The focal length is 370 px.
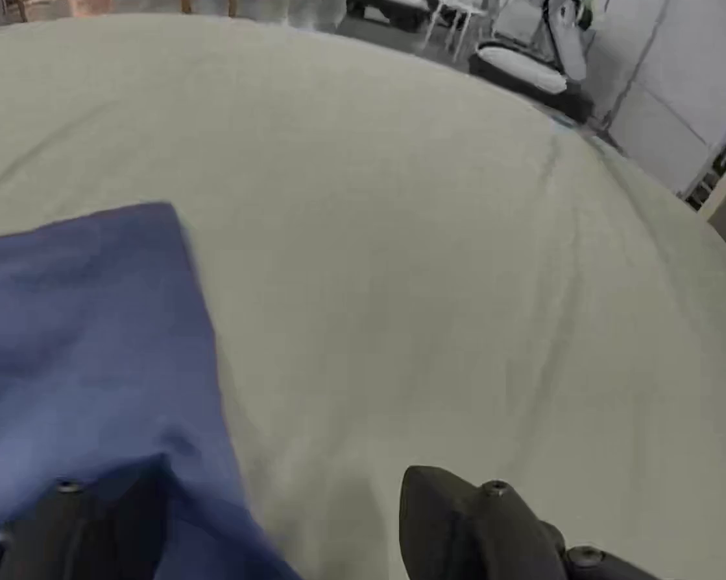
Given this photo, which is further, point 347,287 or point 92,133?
point 92,133

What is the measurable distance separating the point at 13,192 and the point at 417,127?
327 mm

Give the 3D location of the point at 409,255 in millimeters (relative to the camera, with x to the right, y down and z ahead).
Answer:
(26, -19, 204)

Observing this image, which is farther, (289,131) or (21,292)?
(289,131)

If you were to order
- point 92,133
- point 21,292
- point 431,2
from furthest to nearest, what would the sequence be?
point 431,2, point 92,133, point 21,292

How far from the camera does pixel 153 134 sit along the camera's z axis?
22.0 cm

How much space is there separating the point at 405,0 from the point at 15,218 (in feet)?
11.001

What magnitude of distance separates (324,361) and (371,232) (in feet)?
0.283

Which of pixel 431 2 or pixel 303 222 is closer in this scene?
pixel 303 222

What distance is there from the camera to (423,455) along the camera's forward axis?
138mm

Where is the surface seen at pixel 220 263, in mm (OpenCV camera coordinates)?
(-67, -13, 165)

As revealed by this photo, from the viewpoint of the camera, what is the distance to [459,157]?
30.3 centimetres

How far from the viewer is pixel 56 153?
0.609 feet

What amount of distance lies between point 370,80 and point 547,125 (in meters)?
0.291

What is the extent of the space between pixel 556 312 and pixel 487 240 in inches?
2.51

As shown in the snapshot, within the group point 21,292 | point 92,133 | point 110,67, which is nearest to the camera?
point 21,292

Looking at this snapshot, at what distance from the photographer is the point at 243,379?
0.134 meters

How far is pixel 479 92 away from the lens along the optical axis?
0.482m

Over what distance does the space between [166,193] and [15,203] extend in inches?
4.04

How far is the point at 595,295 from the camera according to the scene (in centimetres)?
24.0

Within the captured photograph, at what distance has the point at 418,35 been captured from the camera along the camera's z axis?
2.779 meters

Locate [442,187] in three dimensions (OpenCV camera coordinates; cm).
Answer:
(5.9, -7.4, 26.1)

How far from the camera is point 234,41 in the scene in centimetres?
40.3
